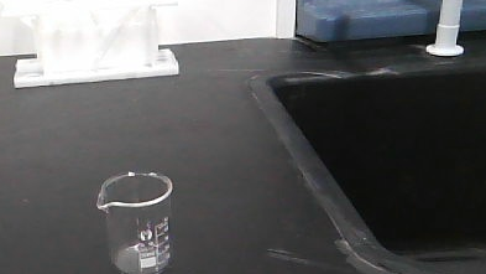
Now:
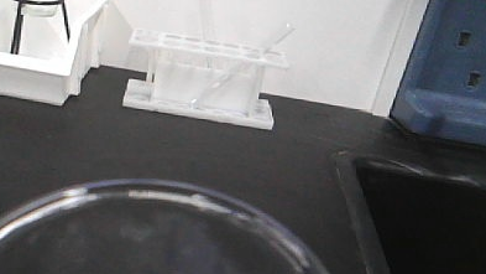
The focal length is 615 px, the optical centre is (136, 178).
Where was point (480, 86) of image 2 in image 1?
out of view
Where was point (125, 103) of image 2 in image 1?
[17, 84]
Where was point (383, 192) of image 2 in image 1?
[307, 107]
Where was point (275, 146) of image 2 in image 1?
[184, 88]
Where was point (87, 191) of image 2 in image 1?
moved
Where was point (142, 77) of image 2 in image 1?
[32, 56]
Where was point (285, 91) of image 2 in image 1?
[184, 36]
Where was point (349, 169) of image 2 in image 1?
[265, 89]
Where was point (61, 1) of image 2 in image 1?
out of view
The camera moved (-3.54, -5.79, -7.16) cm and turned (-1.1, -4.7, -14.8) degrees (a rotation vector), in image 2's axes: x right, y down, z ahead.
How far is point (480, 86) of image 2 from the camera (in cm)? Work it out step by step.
Match in image 1: out of view, so can't triangulate
Depth ≈ 92.9 cm
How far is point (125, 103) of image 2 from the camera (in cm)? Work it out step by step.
Match in image 1: (17, 84)
Lens distortion: small
Without the rotation = (17, 84) rotated by (1.1, 4.7, 14.8) degrees = (97, 52)
Shift in y = 52 − 103 = -51 px
Pixels from centre = 52 − 178 = -126 px
Depth = (focal length × move down − pixels from centre × move ahead) ÷ shift = (615 × (-5.79) − (-126) × (-7.16)) ÷ (-51) = (-3560.85 − 902.16) ÷ (-51) = -4463.01 ÷ (-51) = 87.5 cm
